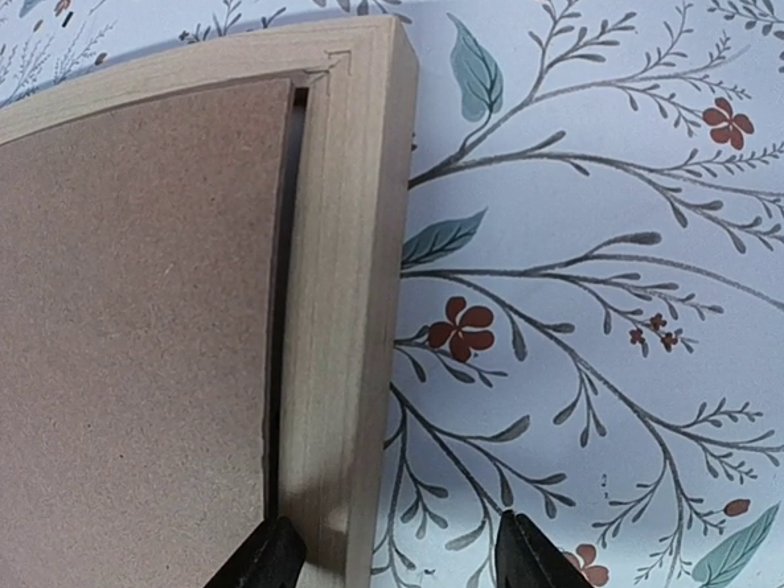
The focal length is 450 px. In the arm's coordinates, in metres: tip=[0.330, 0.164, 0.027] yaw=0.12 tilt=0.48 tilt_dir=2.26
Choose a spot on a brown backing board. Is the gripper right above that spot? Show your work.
Brown backing board: at (118, 229)
Spot straight below the gripper: (413, 500)
Gap right in the image ≈ -0.073 m
Gap up in the image ≈ 0.075 m
Image right, in the arm's axes = (cos(yaw), sin(yaw)) = (cos(0.12), sin(0.12)) = (0.993, 0.120)
Image up, in the arm's axes = (-sin(yaw), cos(yaw)) = (-0.120, 0.993)
Move = gap right × image right + gap up × image up = -0.073 × (0.993, 0.120) + 0.075 × (-0.120, 0.993) = (-0.081, 0.066) m
Goal = tip + move = (0.330, 0.164) + (-0.081, 0.066) = (0.249, 0.230) m
Distance to move = √((-0.081)² + 0.066²) = 0.104 m
Lined up (within 0.02 m)? 0.104 ≥ 0.02, so no
